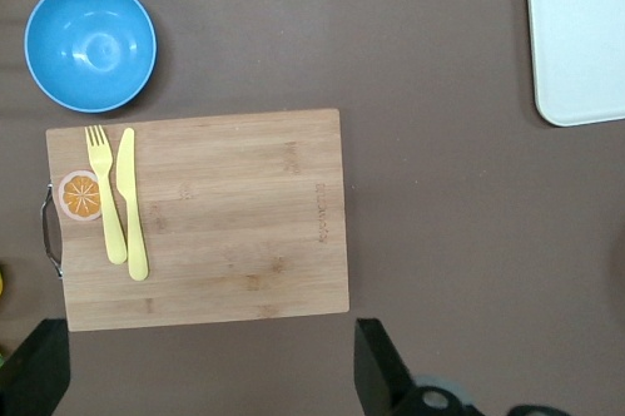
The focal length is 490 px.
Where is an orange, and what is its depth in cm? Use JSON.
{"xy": [79, 189], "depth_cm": 54.5}
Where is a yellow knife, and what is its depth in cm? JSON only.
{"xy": [127, 164], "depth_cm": 54.3}
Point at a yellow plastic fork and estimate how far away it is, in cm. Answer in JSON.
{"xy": [102, 159], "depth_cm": 53.9}
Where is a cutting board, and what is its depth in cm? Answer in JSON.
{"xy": [243, 196], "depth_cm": 54.9}
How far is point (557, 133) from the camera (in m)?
0.561
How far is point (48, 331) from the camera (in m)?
0.139
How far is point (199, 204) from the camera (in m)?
0.550
